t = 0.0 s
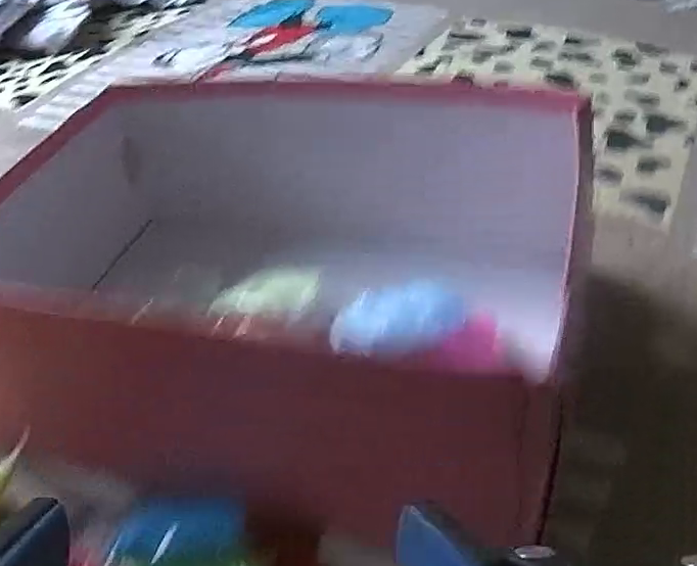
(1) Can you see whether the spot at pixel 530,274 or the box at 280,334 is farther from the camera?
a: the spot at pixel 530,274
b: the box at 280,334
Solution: a
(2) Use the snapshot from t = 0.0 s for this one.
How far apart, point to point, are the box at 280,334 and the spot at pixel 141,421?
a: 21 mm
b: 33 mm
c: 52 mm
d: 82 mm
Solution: d
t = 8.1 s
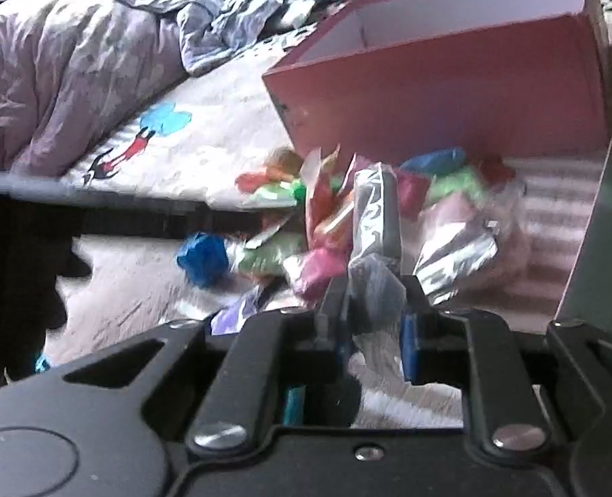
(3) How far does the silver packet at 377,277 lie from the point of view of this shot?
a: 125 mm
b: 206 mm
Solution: a
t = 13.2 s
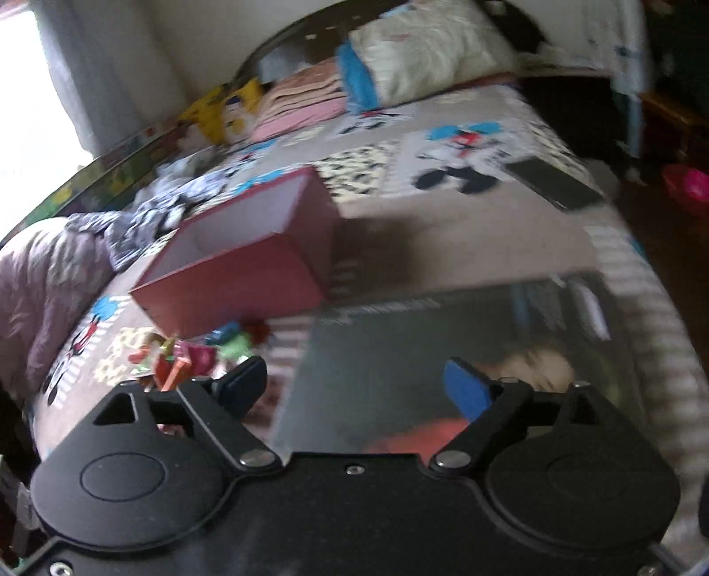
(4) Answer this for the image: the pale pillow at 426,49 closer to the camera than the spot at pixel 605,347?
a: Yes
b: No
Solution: b
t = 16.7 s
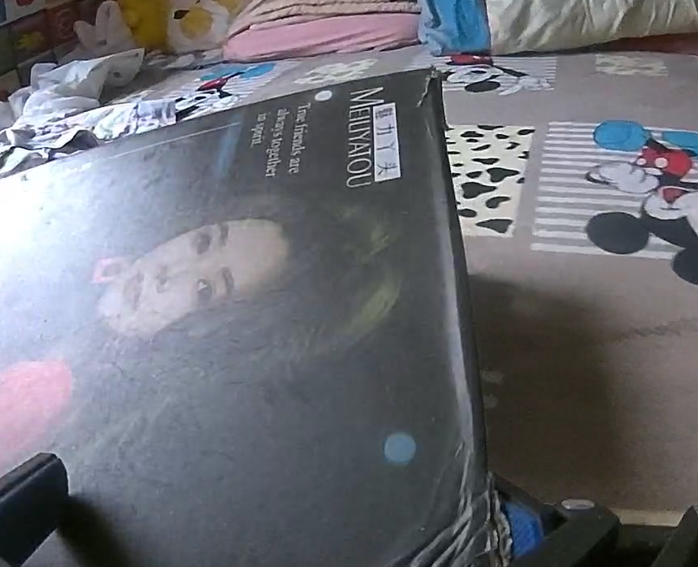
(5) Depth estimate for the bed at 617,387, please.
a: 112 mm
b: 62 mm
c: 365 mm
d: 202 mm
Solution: c
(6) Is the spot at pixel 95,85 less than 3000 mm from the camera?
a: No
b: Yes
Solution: b
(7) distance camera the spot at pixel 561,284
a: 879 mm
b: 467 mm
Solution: b
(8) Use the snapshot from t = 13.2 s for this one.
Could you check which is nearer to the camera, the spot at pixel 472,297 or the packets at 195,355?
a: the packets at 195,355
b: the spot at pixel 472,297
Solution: b
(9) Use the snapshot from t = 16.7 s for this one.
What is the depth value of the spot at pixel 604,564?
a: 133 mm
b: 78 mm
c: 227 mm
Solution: b
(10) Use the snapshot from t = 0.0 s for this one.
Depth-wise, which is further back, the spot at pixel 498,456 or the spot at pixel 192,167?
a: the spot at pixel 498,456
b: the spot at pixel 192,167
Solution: b
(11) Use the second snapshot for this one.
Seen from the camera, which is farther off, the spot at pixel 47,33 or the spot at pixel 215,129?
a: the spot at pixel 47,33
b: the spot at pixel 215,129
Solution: a
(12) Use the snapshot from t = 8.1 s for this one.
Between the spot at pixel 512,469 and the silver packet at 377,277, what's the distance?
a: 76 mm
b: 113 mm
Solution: a
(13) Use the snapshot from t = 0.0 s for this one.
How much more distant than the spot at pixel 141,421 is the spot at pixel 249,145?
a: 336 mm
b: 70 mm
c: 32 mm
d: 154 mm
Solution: d
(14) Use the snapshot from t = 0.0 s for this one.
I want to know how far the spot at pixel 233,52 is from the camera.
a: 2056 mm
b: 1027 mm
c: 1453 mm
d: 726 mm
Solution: d
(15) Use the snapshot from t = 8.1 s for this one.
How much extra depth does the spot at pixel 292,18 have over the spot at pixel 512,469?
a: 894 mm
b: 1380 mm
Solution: a
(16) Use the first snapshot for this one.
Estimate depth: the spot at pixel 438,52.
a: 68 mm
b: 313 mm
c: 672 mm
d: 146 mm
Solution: c
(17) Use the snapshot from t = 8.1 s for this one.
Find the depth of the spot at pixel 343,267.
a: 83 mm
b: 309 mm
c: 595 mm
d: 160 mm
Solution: b
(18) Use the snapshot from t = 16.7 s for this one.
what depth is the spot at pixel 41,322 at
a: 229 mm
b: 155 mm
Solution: b
